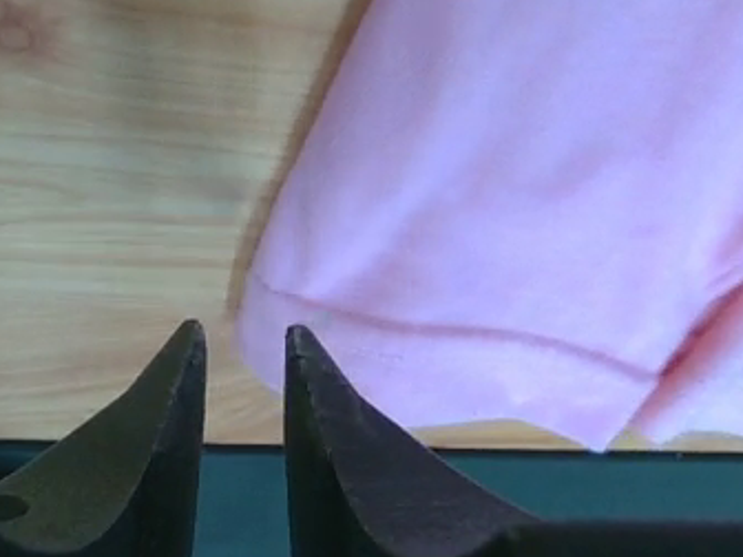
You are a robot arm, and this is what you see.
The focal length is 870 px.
Prompt: left or right of the gripper, the pink cloth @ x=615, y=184? Use a full sentence.
Response: To reach the pink cloth, the hand has to go right.

Prompt: How far in front of the end effector tip, along its axis, is the pink cloth? Use a full sentence.
Response: The forward offset of the pink cloth from the gripper's fingertips along the approach axis is 0.035 meters.

